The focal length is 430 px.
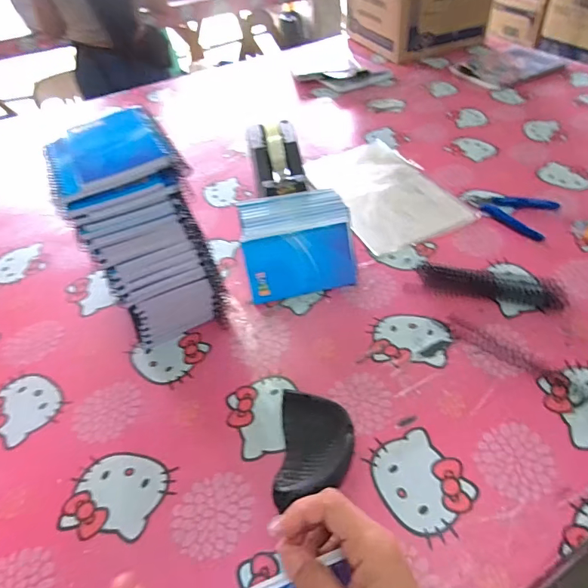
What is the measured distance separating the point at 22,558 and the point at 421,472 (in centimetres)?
33.9

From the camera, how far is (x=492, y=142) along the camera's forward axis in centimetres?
72.7

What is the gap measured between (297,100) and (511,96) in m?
0.47

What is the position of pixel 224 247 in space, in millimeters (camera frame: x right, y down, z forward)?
(-99, -69, 612)

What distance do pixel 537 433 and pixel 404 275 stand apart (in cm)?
22.1

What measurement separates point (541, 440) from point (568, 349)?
0.370 feet

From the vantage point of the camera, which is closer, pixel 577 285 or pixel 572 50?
pixel 577 285

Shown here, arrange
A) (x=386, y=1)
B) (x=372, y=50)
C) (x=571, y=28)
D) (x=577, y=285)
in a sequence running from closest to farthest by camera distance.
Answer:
(x=577, y=285) < (x=386, y=1) < (x=372, y=50) < (x=571, y=28)

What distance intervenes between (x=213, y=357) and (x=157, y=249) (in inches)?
5.68

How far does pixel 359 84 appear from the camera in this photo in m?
0.95

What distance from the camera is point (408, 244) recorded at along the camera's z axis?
1.895 feet

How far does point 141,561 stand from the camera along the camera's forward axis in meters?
0.37

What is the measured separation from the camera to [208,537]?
1.233 feet

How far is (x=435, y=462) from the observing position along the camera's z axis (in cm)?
39.1

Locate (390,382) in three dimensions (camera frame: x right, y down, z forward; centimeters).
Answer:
(10.0, 8.9, 44.7)

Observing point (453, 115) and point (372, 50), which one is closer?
point (453, 115)

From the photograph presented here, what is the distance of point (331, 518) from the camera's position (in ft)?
0.90

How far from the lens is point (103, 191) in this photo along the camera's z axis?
366 millimetres

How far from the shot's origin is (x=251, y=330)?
0.51 m

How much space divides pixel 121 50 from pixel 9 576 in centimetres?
167.7

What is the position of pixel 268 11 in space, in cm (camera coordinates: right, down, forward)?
(-11.7, -128.4, 183.2)

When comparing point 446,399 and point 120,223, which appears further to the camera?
point 446,399

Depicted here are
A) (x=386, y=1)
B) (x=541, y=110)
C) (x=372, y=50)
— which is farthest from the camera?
(x=372, y=50)
